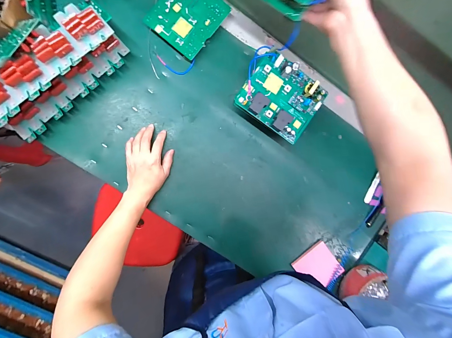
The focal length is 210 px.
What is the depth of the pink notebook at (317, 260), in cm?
47.2
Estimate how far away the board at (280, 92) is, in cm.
37.3
